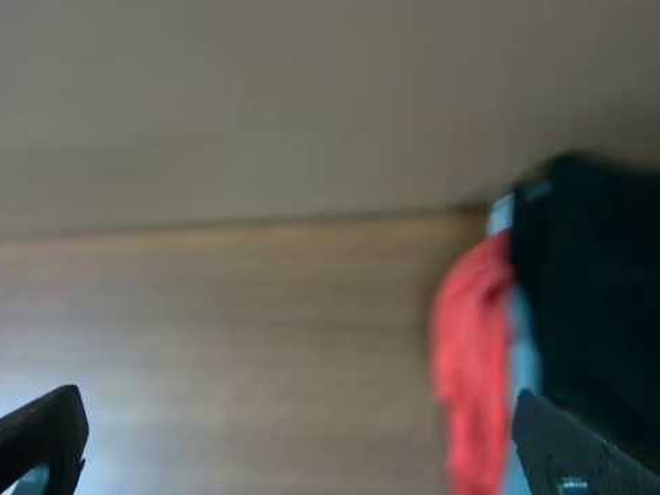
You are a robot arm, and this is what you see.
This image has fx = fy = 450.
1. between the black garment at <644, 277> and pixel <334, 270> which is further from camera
Pixel <334, 270>.
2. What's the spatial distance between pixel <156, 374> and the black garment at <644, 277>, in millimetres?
355 millimetres.
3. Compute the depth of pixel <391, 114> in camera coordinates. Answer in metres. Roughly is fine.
0.30 metres.
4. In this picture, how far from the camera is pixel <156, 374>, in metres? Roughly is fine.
0.35 metres.
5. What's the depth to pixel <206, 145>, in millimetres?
324 millimetres.
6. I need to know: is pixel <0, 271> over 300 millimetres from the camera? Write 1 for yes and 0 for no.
1
